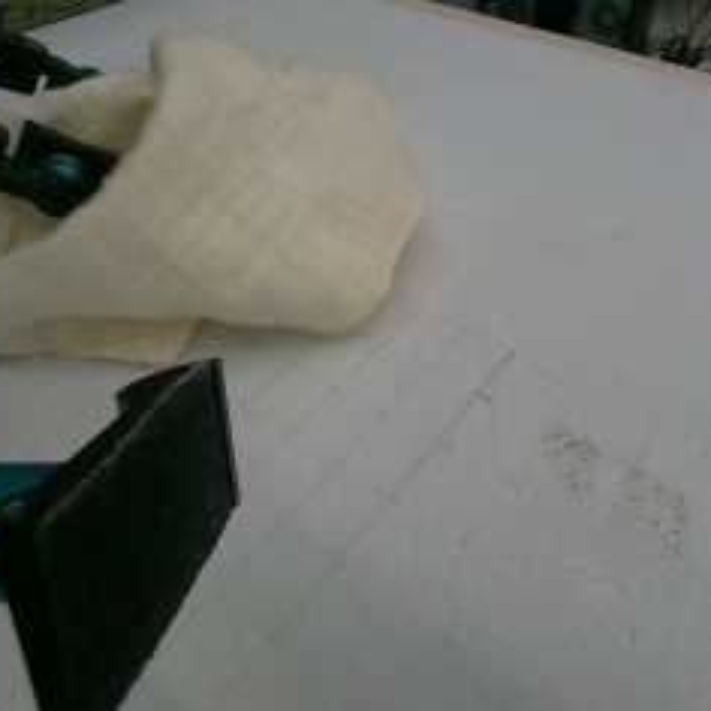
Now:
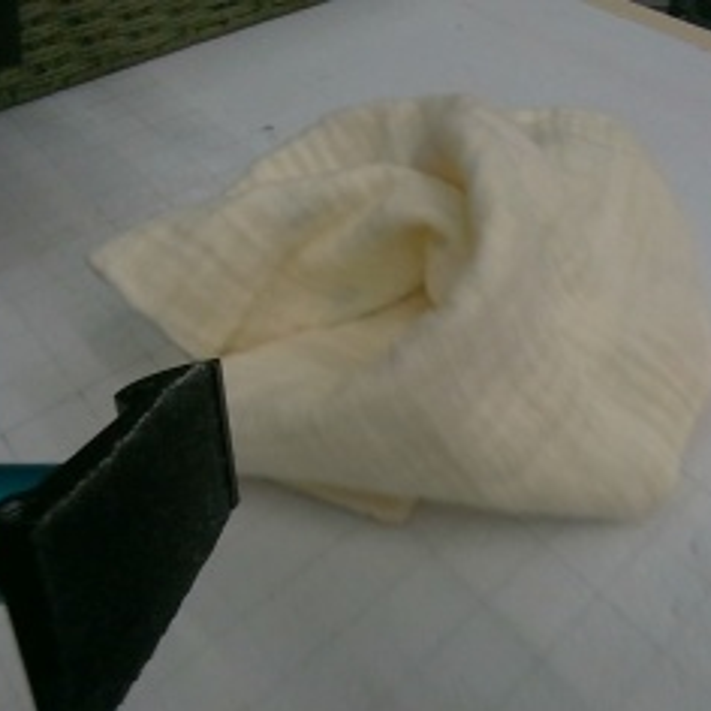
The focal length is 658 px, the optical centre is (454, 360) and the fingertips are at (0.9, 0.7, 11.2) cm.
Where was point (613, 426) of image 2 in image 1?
[327, 247]
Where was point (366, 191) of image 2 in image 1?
[102, 92]
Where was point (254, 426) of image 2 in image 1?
[5, 265]
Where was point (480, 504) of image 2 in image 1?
[222, 316]
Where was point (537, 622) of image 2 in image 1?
[287, 412]
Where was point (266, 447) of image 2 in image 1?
[19, 284]
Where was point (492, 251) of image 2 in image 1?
[171, 97]
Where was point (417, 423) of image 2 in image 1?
[133, 235]
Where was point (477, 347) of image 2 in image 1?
[173, 171]
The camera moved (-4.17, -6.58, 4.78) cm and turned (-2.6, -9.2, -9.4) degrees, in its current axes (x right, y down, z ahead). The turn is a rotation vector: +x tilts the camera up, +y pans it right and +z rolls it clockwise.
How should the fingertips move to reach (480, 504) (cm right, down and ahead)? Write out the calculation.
In image 1: (222, 316)
Lens distortion: small
With the camera's turn undone = (222, 316) rotated by (2.6, 9.2, 9.4) degrees = (346, 261)
Disparity in y = 261 - 504 = -243 px
Pixels from centre = 261 - 360 = -99 px
Depth = (focal length * move down - pixels from centre * move ahead) / disparity = (658 * (-6.58) - (-99) * 4.78) / (-243) = (-4329.64 - (-473.22)) / (-243) = -3856.42 / (-243) = 15.9 cm
Right of the camera = (x - centre x) * depth / focal length = (480 - 454) * 15.9 / 658 = 0.6 cm
Down from the camera = (y - centre y) * depth / focal length = (504 - 360) * 15.9 / 658 = 3.5 cm
From the fingertips = (right, down, depth) - fingertips = (0.6, 3.5, 15.9) - (0.9, 0.7, 11.2) = (-0.3, 2.8, 4.7) cm
Between the fingers? no
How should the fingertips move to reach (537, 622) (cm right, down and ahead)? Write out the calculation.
In image 1: (287, 412)
Lens distortion: small
With the camera's turn undone = (287, 412) rotated by (2.6, 9.2, 9.4) degrees = (392, 362)
Disparity in y = 362 - 622 = -260 px
Pixels from centre = 362 - 360 = 2 px
Depth = (focal length * move down - pixels from centre * move ahead) / disparity = (658 * (-6.58) - 2 * 4.78) / (-260) = (-4329.64 - 9.56) / (-260) = -4339.2 / (-260) = 16.7 cm
Right of the camera = (x - centre x) * depth / focal length = (537 - 454) * 16.7 / 658 = 2.1 cm
Down from the camera = (y - centre y) * depth / focal length = (622 - 360) * 16.7 / 658 = 6.6 cm
From the fingertips = (right, down, depth) - fingertips = (2.1, 6.6, 16.7) - (0.9, 0.7, 11.2) = (1.2, 5.9, 5.5) cm
Between the fingers? no
